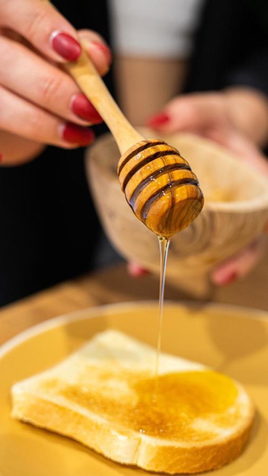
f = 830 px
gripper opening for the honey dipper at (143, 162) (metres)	0.034
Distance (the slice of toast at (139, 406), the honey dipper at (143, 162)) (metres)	0.127
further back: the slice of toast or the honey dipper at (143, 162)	slice of toast
